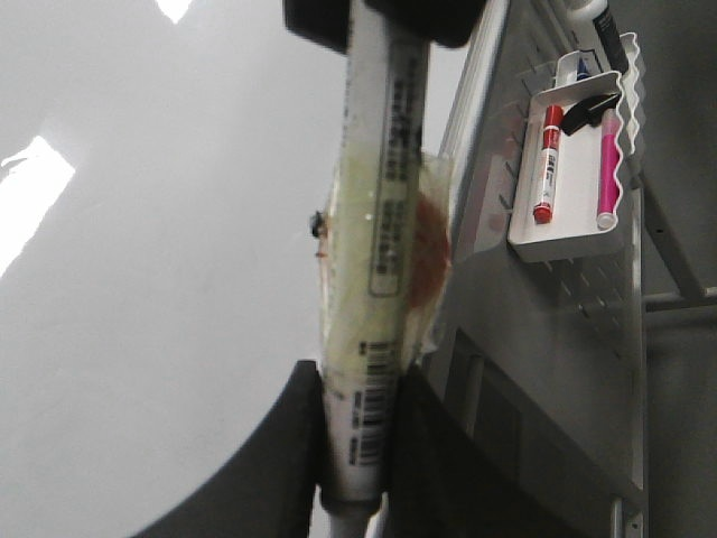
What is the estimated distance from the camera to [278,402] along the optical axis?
94 mm

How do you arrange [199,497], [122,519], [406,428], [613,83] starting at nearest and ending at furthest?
[199,497]
[406,428]
[122,519]
[613,83]

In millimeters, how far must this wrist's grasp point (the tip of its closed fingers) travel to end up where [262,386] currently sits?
132

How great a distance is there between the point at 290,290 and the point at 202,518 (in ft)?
0.663

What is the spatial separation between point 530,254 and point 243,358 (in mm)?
290

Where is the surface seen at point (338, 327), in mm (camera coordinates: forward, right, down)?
(94, -3, 14)

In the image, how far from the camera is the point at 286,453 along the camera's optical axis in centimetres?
7.8

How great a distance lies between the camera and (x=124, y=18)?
1.063ft

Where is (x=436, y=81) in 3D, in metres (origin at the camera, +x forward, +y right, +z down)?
(0.369, 0.052, -0.110)

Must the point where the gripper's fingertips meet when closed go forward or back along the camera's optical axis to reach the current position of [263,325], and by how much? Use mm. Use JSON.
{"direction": "forward", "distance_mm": 136}

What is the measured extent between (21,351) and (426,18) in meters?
0.211

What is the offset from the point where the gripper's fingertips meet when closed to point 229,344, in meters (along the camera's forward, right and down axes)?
(0.127, -0.057, 0.010)

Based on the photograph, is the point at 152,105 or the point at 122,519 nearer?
the point at 122,519

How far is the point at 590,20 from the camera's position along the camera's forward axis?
54.7cm

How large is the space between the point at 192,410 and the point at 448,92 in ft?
0.821

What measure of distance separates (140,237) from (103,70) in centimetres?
10.7

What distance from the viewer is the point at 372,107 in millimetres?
90

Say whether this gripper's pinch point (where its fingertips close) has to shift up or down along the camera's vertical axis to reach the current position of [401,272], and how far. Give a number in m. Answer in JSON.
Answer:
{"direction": "up", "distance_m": 0.029}

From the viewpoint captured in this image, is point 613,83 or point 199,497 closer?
point 199,497

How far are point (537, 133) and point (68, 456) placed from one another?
0.470 meters

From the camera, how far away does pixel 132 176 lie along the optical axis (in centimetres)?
27.3

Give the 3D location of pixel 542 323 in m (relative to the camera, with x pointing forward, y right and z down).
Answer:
(0.480, 0.159, 0.066)

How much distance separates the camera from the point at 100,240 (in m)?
0.252

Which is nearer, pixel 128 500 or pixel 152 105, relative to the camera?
pixel 128 500

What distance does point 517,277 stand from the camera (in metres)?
0.459

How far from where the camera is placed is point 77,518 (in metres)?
0.199

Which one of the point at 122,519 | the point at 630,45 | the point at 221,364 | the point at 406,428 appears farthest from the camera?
the point at 630,45
